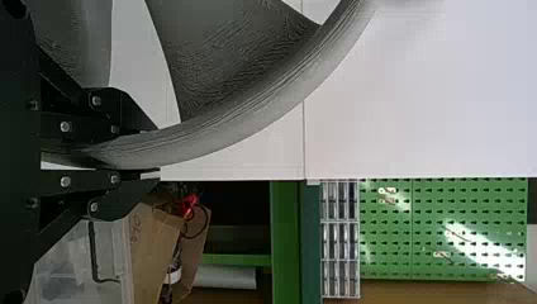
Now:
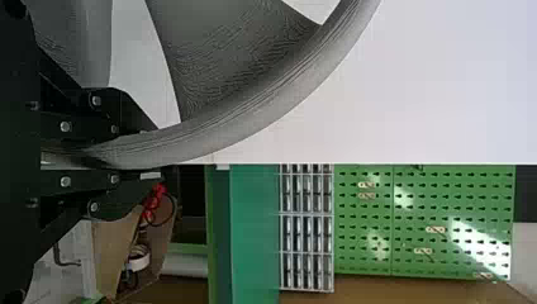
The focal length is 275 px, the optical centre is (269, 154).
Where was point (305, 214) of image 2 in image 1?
[331, 221]
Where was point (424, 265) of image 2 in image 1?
[443, 268]
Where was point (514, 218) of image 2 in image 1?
[528, 220]
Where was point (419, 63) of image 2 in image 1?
[510, 81]
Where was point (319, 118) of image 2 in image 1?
[413, 132]
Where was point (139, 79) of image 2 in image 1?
hidden
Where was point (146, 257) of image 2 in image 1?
[179, 270]
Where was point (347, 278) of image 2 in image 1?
[371, 283]
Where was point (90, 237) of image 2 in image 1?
[129, 251]
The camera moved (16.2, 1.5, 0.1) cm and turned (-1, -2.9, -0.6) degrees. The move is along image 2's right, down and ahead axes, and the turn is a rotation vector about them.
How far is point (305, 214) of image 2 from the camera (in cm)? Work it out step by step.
In image 1: (331, 221)
Lens distortion: small
Without the rotation = (331, 221) rotated by (1, 2.9, 0.6) degrees = (345, 217)
Disparity in x = 345 - 305 = 40 px
Pixels from centre = 345 - 269 = 76 px
Depth = (focal length · move right - pixels from centre · move ahead) / disparity = (275 · 16.2 - 76 · 0.1) / 40 = (4455 - 7.6) / 40 = 4447.4 / 40 = 111.2 cm
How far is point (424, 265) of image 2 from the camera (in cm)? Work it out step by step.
In image 1: (443, 268)
Lens distortion: small
Without the rotation = (443, 268) rotated by (1, 2.9, 0.6) degrees = (461, 268)
Disparity in x = 461 - 424 = 37 px
Pixels from centre = 461 - 269 = 192 px
Depth = (focal length · move right - pixels from centre · move ahead) / disparity = (275 · 16.2 - 192 · 0.1) / 37 = (4455 - 19.2) / 37 = 4435.8 / 37 = 119.9 cm
